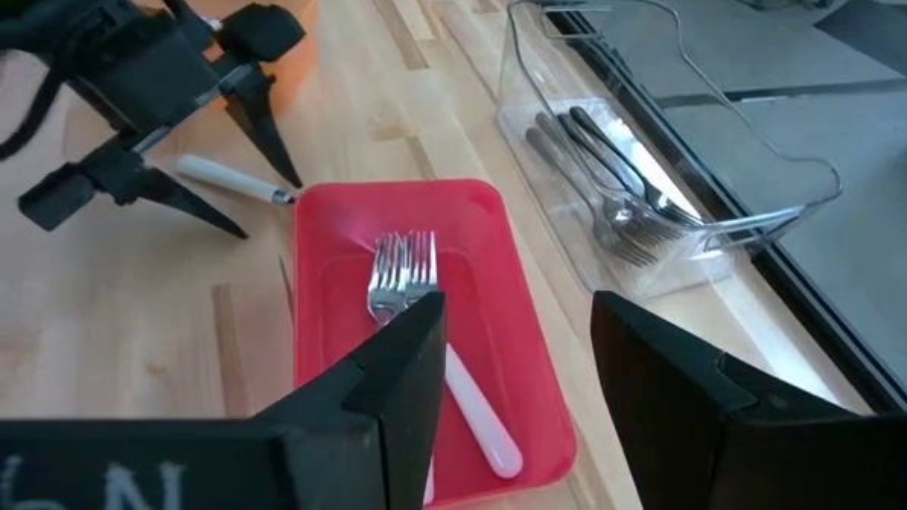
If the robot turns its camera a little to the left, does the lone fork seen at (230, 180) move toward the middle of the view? Yes
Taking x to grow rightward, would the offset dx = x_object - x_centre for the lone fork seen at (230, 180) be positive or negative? Negative
